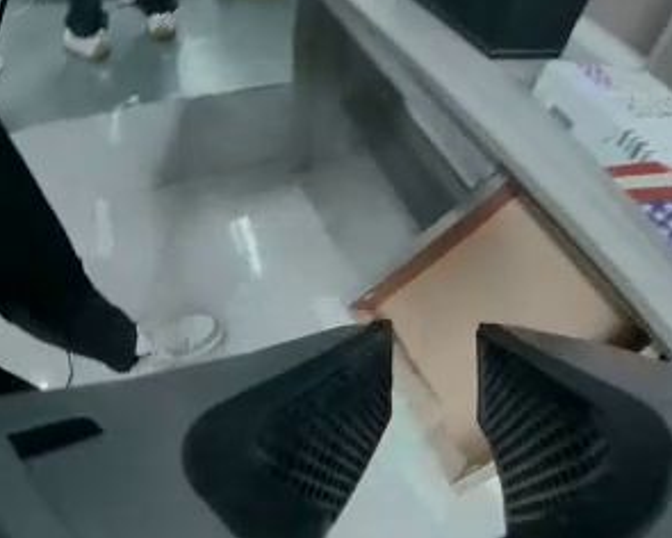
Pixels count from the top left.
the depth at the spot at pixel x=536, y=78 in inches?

9.6 inches

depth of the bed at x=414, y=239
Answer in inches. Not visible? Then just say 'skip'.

skip

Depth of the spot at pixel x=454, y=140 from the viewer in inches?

11.7 inches

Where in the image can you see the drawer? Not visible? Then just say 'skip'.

x=518, y=274

